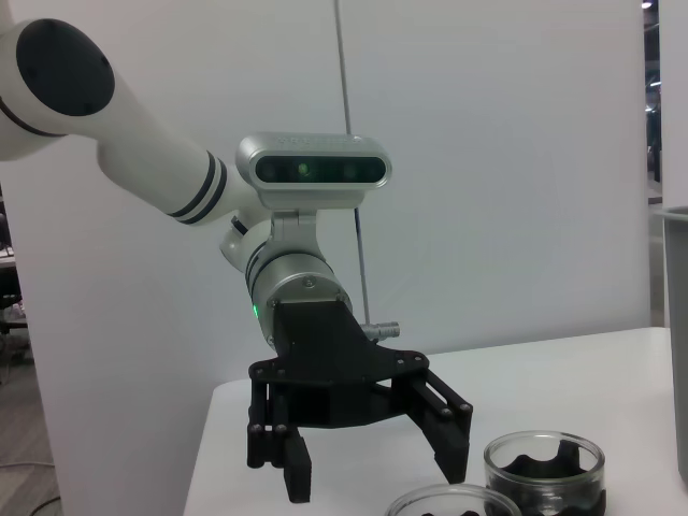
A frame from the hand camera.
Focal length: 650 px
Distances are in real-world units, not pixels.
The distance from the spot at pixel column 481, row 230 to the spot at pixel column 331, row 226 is 193 mm.
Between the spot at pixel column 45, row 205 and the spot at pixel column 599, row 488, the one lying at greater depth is the spot at pixel column 45, row 205.
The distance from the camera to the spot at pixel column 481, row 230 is 840 mm.
